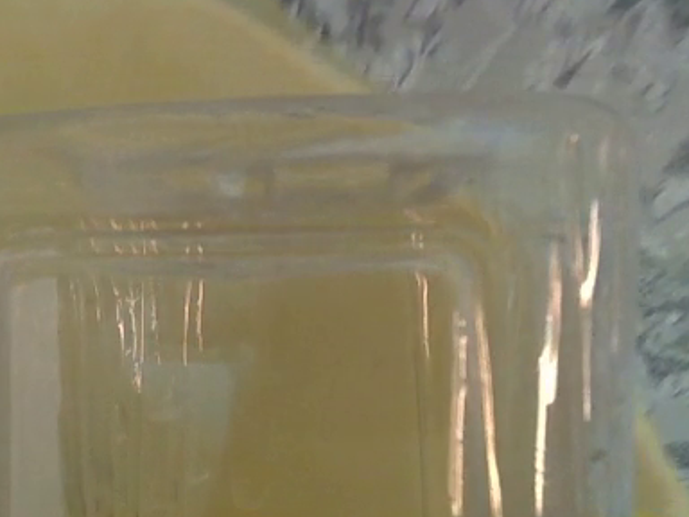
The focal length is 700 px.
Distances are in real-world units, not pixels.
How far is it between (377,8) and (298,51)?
1.30 inches

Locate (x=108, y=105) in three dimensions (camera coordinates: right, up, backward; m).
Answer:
(-0.050, 0.033, -0.144)

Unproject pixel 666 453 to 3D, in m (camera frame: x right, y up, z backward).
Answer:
(0.084, -0.051, -0.195)

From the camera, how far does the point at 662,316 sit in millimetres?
173

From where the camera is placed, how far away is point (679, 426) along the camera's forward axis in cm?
18.8

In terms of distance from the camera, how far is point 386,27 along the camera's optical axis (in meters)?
0.163

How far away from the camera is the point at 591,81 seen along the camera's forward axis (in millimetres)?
149

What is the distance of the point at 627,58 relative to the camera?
14.4 centimetres

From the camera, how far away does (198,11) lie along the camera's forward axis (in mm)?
131

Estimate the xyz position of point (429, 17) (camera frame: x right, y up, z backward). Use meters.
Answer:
(0.018, 0.053, -0.157)

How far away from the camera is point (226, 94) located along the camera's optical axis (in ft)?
0.462

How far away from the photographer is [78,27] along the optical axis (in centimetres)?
13.2

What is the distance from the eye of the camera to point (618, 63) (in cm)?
14.5
